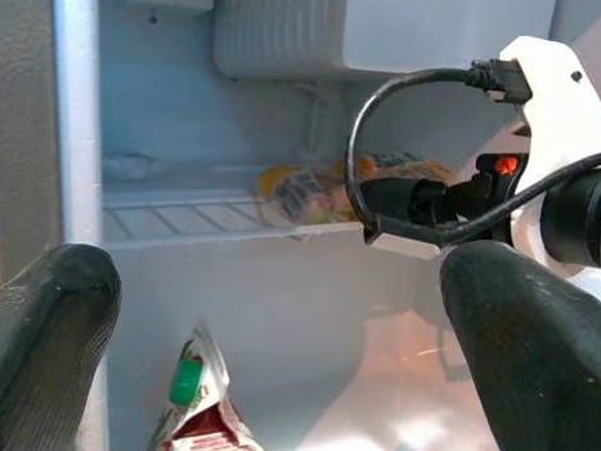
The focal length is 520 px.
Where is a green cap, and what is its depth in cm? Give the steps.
Position in the image: (188, 373)
Edge pixels: (180, 406), (191, 360)
Size in pixels = √((191 − 180)² + (406 − 360)²) = 47 px
True size ≈ 3.1 cm
Depth = focal length × true size / size in pixels = 520 × 3.1 / 47 = 34.3 cm
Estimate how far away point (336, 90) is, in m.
0.56
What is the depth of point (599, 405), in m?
0.06
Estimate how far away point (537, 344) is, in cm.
7.2
